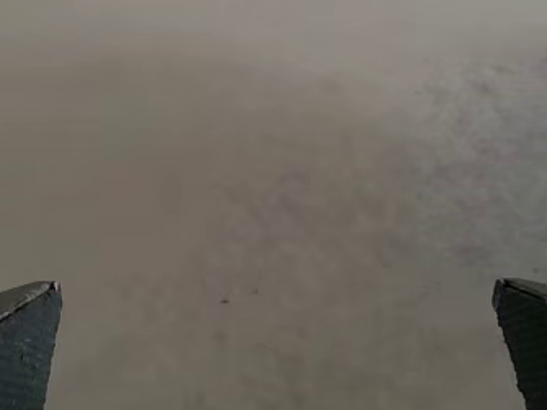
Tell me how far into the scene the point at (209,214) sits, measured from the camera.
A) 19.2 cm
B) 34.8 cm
A)
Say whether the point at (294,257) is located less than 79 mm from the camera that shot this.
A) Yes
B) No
B)
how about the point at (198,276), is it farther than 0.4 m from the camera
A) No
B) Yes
A)
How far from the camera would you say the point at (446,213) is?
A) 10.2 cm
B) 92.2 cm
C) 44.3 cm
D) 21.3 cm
D)
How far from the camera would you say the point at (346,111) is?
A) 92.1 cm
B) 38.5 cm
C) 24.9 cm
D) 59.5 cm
C)
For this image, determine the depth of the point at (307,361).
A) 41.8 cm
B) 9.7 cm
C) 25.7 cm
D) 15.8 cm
D)
